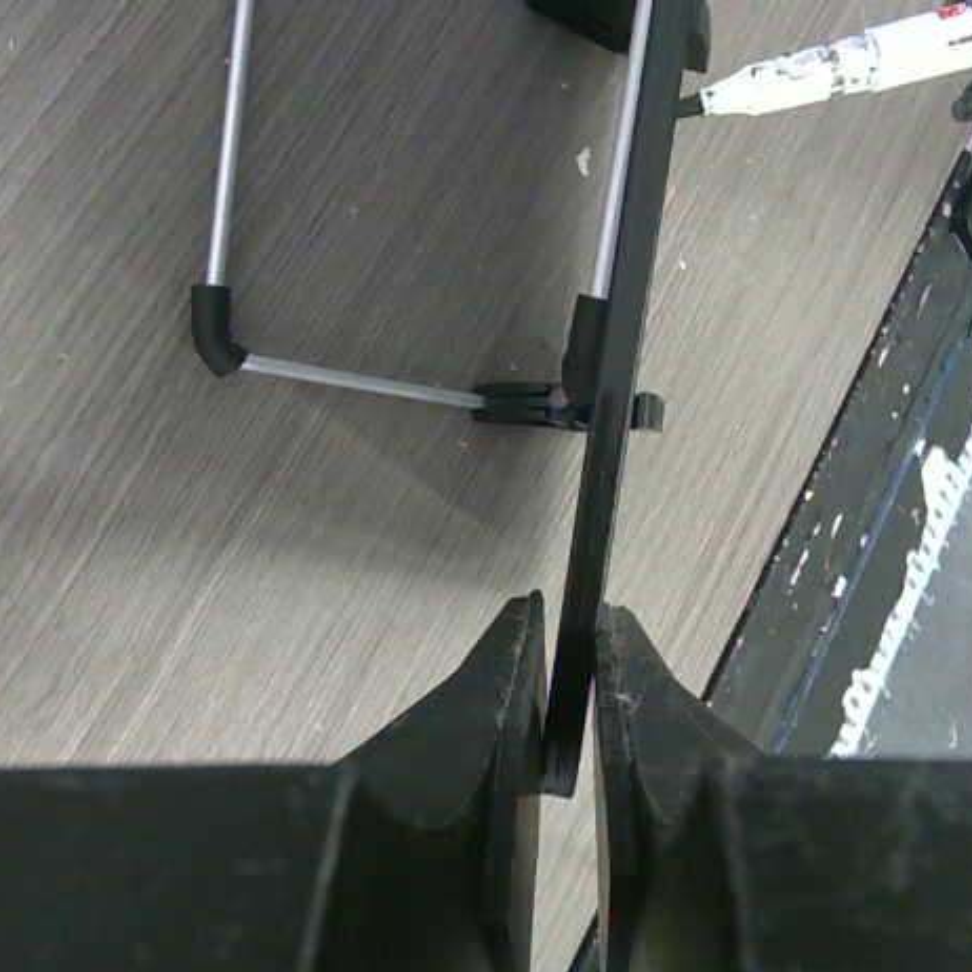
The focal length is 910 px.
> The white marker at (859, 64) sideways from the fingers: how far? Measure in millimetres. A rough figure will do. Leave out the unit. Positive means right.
+49
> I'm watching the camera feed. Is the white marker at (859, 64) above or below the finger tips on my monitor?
above
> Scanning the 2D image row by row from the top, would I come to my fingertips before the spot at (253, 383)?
no
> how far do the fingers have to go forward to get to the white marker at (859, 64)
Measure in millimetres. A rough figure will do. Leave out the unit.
69
